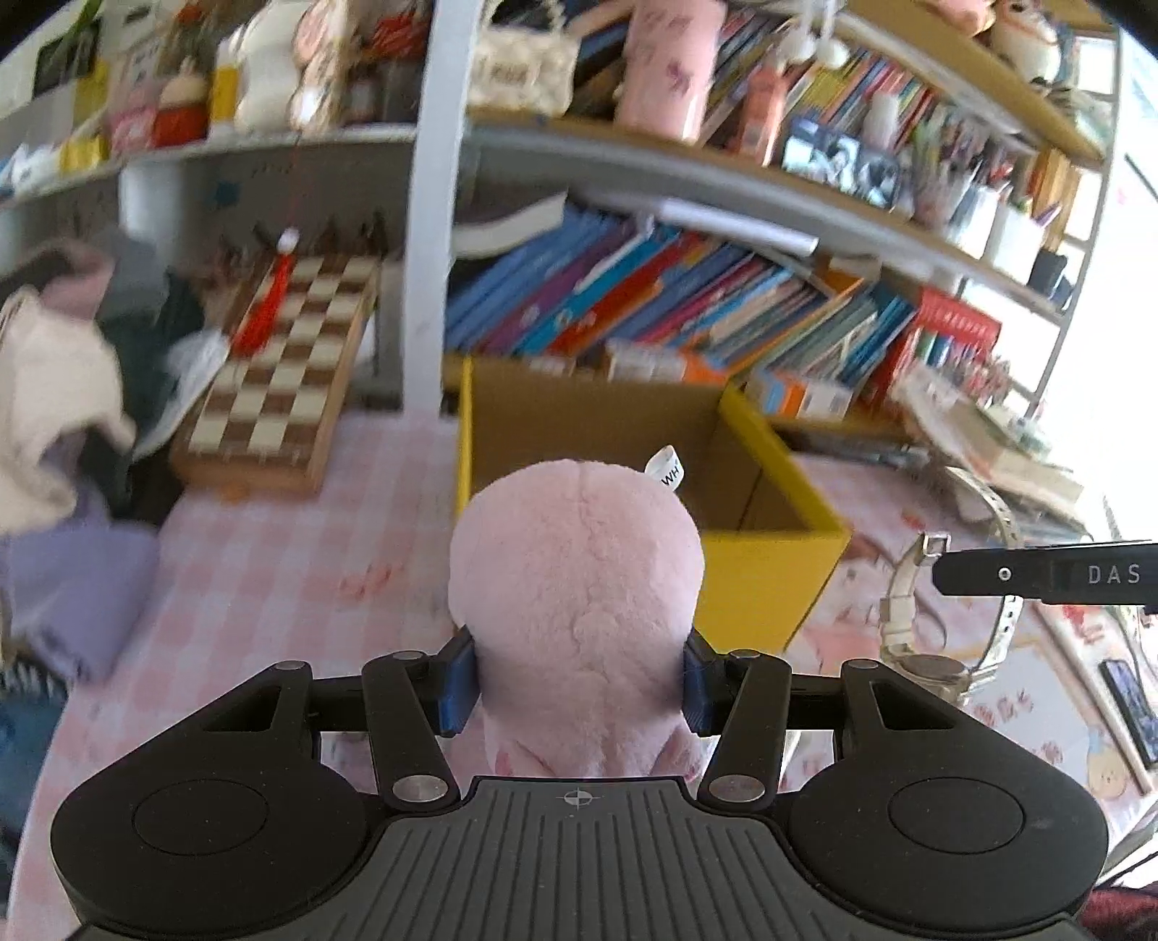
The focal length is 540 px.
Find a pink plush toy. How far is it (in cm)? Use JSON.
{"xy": [576, 601], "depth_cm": 11.8}
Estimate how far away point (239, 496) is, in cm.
40.3
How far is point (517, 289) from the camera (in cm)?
58.3
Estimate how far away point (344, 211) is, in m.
0.658
